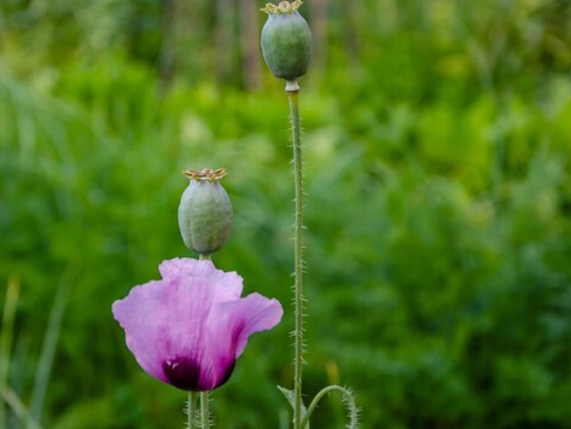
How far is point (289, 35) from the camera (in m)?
0.964
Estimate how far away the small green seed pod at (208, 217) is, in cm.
99.8
